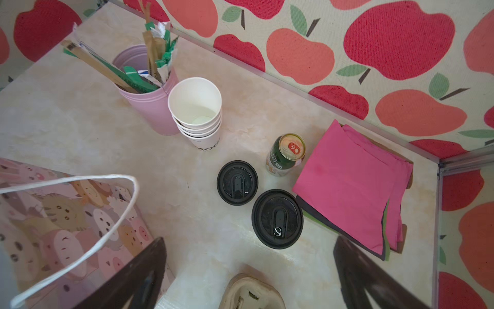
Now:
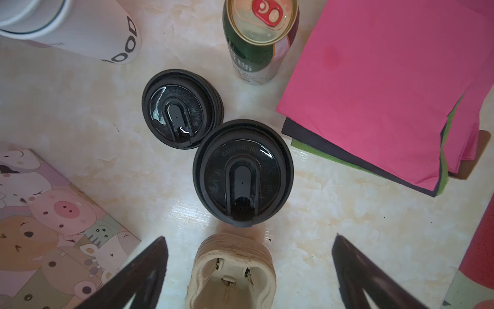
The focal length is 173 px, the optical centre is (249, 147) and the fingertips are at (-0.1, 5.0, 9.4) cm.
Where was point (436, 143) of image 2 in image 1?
[379, 226]
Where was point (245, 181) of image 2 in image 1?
[281, 218]
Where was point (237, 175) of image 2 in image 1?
[277, 215]
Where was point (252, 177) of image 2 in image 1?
[285, 217]
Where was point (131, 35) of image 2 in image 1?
[218, 140]
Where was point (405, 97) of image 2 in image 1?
[358, 197]
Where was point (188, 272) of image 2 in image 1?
out of view
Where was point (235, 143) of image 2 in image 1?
[278, 199]
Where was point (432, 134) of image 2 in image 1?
[376, 220]
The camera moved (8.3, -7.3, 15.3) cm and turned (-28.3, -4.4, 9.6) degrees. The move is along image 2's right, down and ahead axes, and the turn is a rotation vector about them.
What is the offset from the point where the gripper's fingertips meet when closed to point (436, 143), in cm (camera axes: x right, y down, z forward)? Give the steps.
Same point in image 1: (379, 226)
Lens distortion: small
With the camera's turn undone = (379, 226) rotated by (28.3, 4.4, -9.6) degrees = (396, 115)
Shift in x = 396 - 436 = -40 px
Pixels from centre = 396 - 249 = 147 px
Depth = (focal length * move right - pixels from centre * move ahead) / shift = (173 * 8.3 - 147 * 15.3) / (-40) = (1435.9 - 2249.1) / (-40) = -813.2 / (-40) = 20.3 cm
Right of the camera = (x - centre x) * depth / focal length = (436 - 249) * 20.3 / 173 = 21.9 cm
Down from the camera = (y - centre y) * depth / focal length = (143 - 147) * 20.3 / 173 = -0.5 cm
Offset = (right, down, depth) - fingertips = (21.9, -0.5, 20.3) - (-0.1, 5.0, 9.4) = (22.0, -5.5, 10.9) cm
Between the fingers? no
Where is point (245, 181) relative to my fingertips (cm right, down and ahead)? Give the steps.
Same point in image 1: (281, 218)
Lens distortion: small, but non-square pixels can throw off triangulation
Depth by eye ≈ 13.9 cm
Right of the camera = (x - centre x) * depth / focal length = (245 - 249) * 13.9 / 173 = -0.3 cm
Down from the camera = (y - centre y) * depth / focal length = (181 - 147) * 13.9 / 173 = 2.7 cm
Offset = (right, down, depth) - fingertips = (-0.3, 2.7, 13.9) - (-0.1, 5.0, 9.4) = (-0.2, -2.3, 4.5) cm
Between the fingers? no
